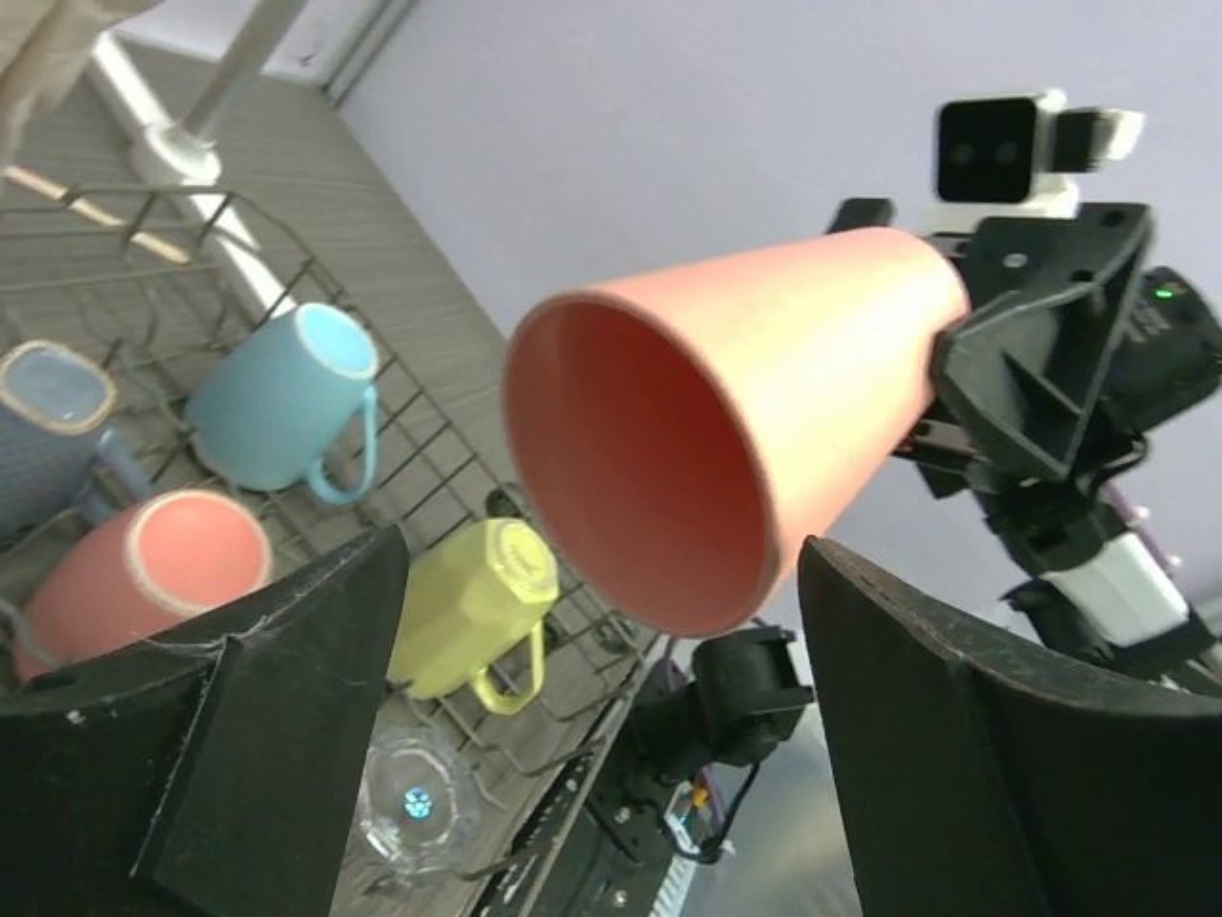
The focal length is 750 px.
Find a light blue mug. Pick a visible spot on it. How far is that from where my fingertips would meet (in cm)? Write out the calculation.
Where the fingertips would meet: pixel (599, 546), depth ~ 14.9 cm
Light blue mug: pixel (264, 419), depth ~ 43.3 cm
Ahead = object depth - fingertip depth = 43.3 - 14.9 = 28.4 cm
Right of the fingertips ~ -19.9 cm
Down from the fingertips ~ -4.1 cm
Total distance = sqrt(ahead**2 + right**2 + down**2) = sqrt(28.4**2 + (-19.9)**2 + (-4.1)**2) = 34.9 cm
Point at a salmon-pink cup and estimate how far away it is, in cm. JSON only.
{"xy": [184, 553], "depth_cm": 29.5}
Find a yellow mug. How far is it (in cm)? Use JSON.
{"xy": [482, 593], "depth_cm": 42.5}
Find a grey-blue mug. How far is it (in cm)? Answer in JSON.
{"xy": [58, 396], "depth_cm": 31.1}
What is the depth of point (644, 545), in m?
0.201
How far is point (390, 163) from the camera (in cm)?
88.9
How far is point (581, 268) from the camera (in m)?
0.839
